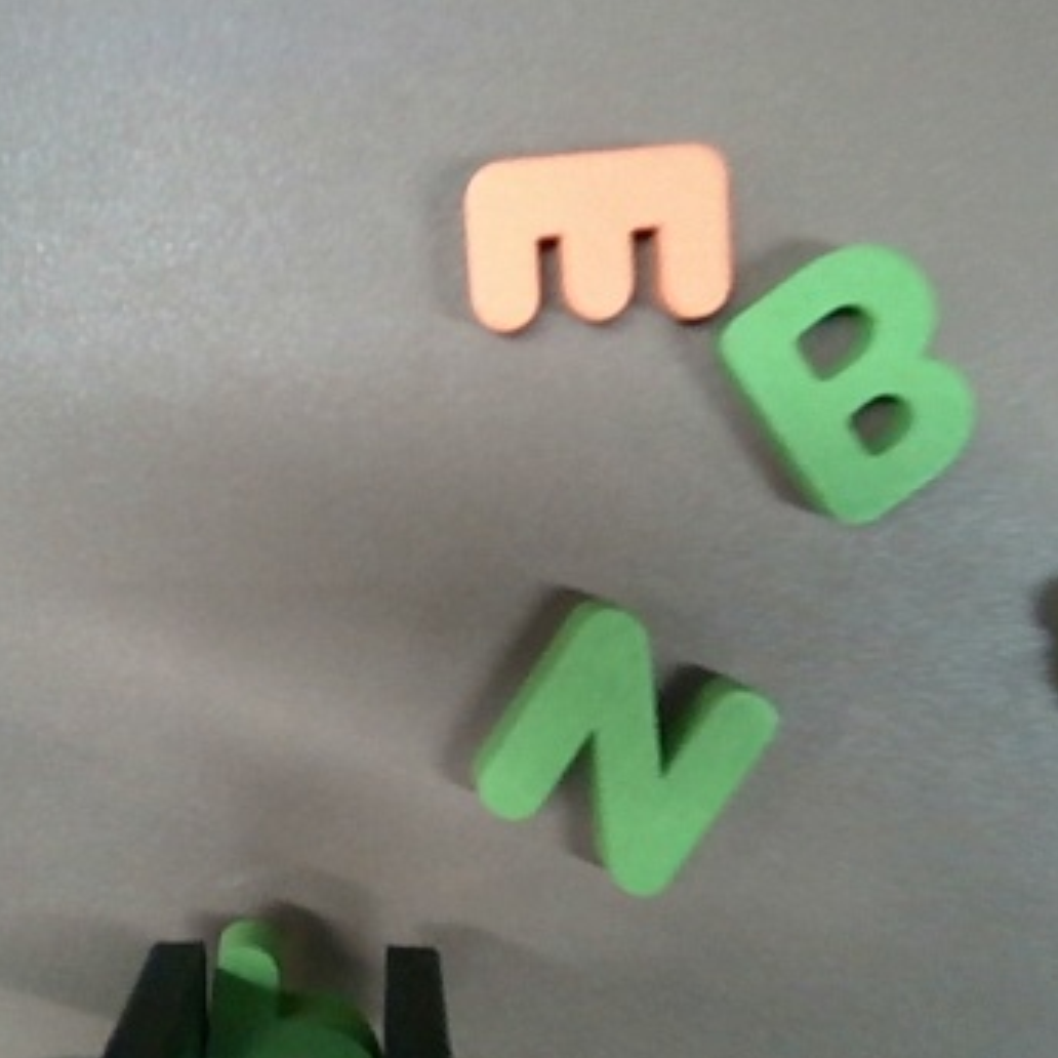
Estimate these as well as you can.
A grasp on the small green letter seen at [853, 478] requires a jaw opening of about 1 in.
